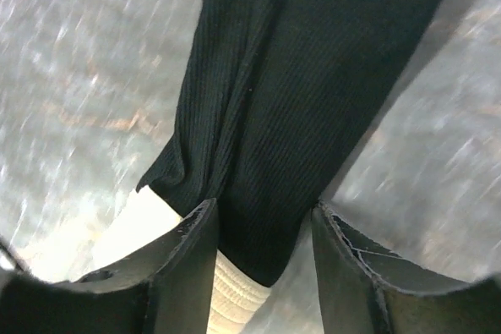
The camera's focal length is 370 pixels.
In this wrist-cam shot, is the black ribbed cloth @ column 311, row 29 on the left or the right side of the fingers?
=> Right.
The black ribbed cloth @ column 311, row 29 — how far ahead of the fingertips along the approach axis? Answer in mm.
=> 49 millimetres.
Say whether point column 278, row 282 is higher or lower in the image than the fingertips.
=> Lower.
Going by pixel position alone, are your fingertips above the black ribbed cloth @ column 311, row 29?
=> No.
